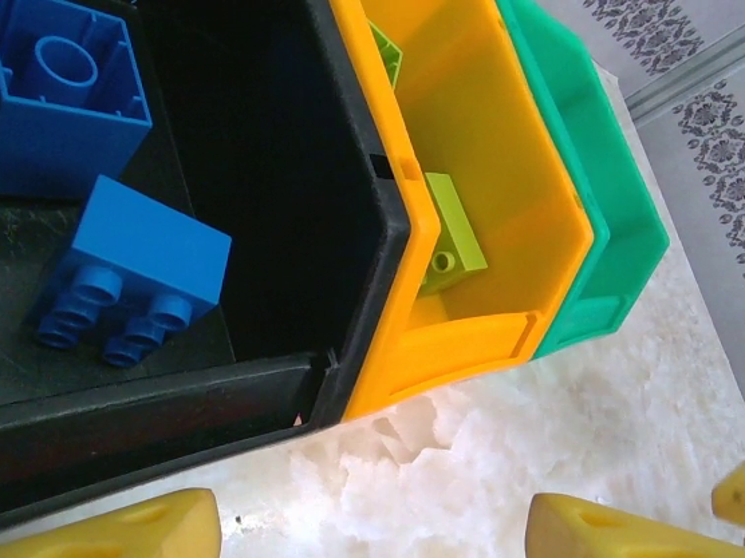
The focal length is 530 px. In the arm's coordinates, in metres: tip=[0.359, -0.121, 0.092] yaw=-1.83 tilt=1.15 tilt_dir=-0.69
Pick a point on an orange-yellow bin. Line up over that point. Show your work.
Orange-yellow bin: pixel (462, 119)
Where the gripper would land: (177, 553)
Gap right in the picture ≈ 0.074 m
Gap up in the picture ≈ 0.187 m
Picture right, in the arm's axes = (cos(yaw), sin(yaw)) = (cos(-1.83), sin(-1.83)) = (-0.256, -0.967)
Picture up, in the arm's axes = (-sin(yaw), cos(yaw)) = (0.967, -0.256)
Move = gap right × picture right + gap up × picture up = 0.074 × (-0.256, -0.967) + 0.187 × (0.967, -0.256) = (0.162, -0.119) m
New position = tip + move = (0.359, -0.121) + (0.162, -0.119) = (0.521, -0.240) m
Length of the move = √(0.162² + (-0.119)²) = 0.201 m
Lined up before the move (within 0.02 m)? 0.201 ≥ 0.02, so no
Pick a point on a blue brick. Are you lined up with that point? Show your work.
Blue brick: pixel (141, 270)
Where the gripper would land: (177, 553)
Gap right in the picture ≈ -0.042 m
Gap up in the picture ≈ 0.049 m
Picture right, in the arm's axes = (cos(yaw), sin(yaw)) = (cos(-1.83), sin(-1.83)) = (-0.256, -0.967)
Picture up, in the arm's axes = (-sin(yaw), cos(yaw)) = (0.967, -0.256)
Move = gap right × picture right + gap up × picture up = -0.042 × (-0.256, -0.967) + 0.049 × (0.967, -0.256) = (0.058, 0.028) m
New position = tip + move = (0.359, -0.121) + (0.058, 0.028) = (0.417, -0.093) m
Length of the move = √(0.058² + 0.028²) = 0.064 m
Lined up (within 0.02 m)? 0.064 ≥ 0.02, so no
